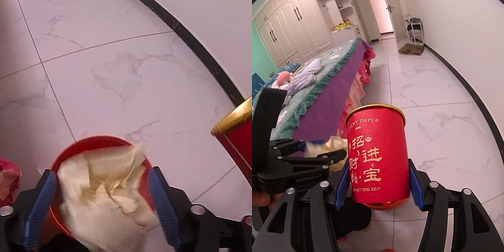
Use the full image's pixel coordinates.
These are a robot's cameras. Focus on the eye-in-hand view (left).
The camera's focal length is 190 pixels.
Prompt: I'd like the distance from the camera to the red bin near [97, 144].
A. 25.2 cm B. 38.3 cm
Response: B.

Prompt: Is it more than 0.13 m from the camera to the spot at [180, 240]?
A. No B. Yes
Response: A.

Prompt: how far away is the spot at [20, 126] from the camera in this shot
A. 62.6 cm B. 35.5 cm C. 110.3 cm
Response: A.

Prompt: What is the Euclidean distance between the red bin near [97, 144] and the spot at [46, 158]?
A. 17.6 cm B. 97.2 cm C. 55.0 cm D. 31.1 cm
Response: D.

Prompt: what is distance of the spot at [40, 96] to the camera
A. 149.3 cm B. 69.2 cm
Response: B.

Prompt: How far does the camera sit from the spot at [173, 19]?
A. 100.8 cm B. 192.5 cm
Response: A.

